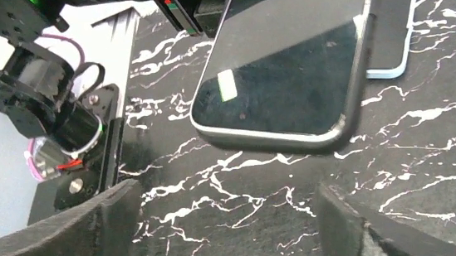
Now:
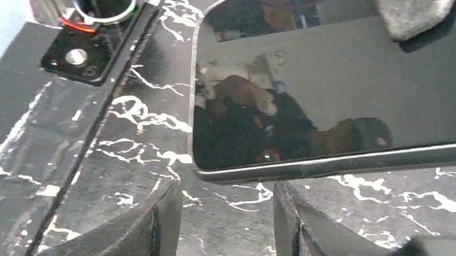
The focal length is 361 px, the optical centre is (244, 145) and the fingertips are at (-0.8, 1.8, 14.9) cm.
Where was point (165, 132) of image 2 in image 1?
[159, 202]
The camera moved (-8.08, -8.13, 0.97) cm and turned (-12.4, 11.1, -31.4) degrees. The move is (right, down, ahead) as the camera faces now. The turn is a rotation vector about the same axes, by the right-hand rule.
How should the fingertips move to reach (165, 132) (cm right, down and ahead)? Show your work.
Same point in image 1: (159, 202)
Lens distortion: small
Corrected for the turn = (159, 202) rotated by (12.4, -11.1, 31.4) degrees = (86, 52)
Shift in y = 52 − 132 = -80 px
Pixels from centre = 52 − 145 = -93 px
Depth = (focal length × move down − pixels from centre × move ahead) ÷ shift = (361 × (-8.13) − (-93) × 0.97) ÷ (-80) = (-2934.93 − (-90.21)) ÷ (-80) = -2844.72 ÷ (-80) = 35.6 cm
Right of the camera = (x − centre x) × depth ÷ focal length = (165 − 244) × 35.6 ÷ 361 = -7.8 cm
Down from the camera = (y − centre y) × depth ÷ focal length = (132 − 145) × 35.6 ÷ 361 = -1.3 cm
From the fingertips = (right, down, depth) − fingertips = (-7.8, -1.3, 35.6) − (-0.8, 1.8, 14.9) = (-7.0, -3.1, 20.7) cm
Between the fingers? no
